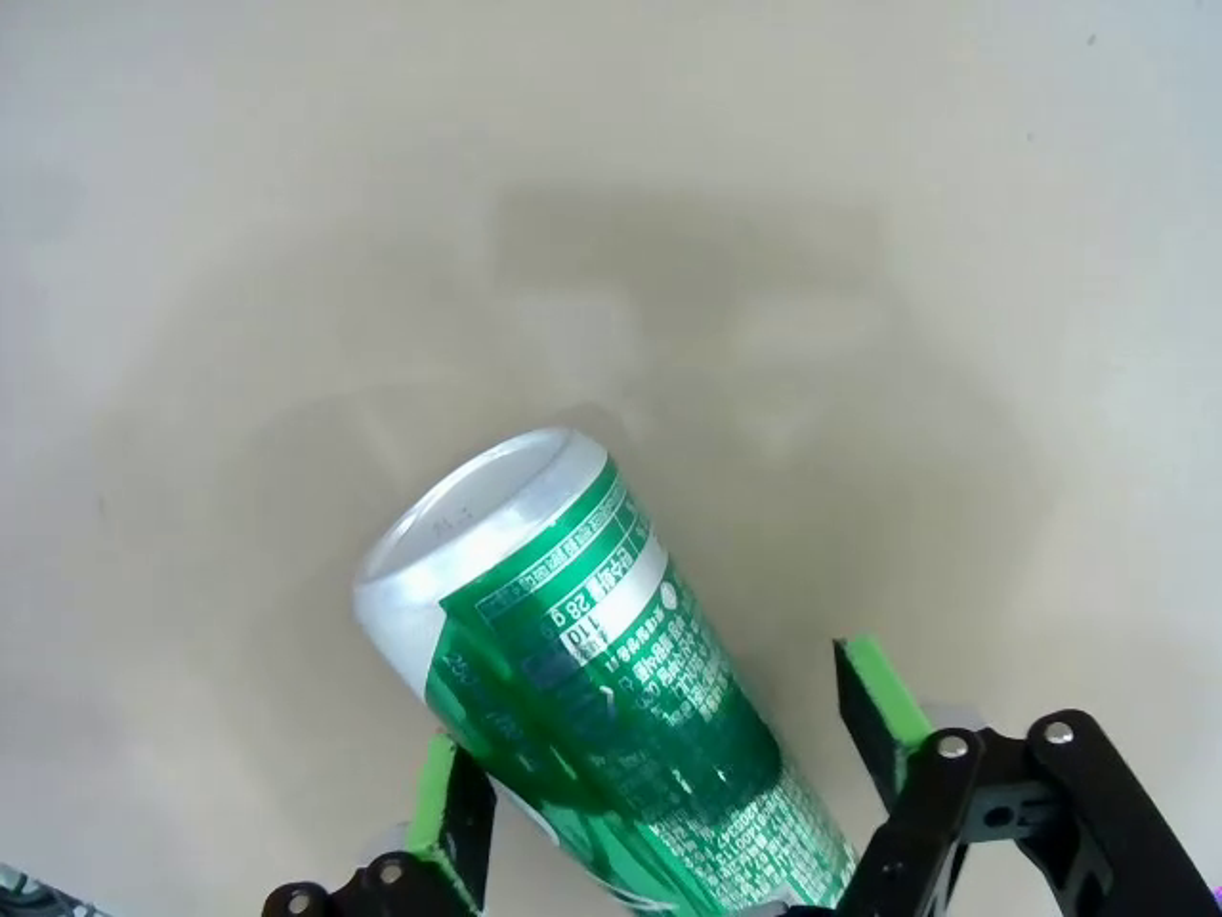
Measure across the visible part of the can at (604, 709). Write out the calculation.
Physical span ~ 4.1 cm
Endpoints: (495, 777), (716, 641)
Apparent span = sqrt((716 - 495)**2 + (777 - 641)**2) = 259 px
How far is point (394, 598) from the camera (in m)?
0.093
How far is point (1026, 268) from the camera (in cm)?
12.7
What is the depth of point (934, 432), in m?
0.136
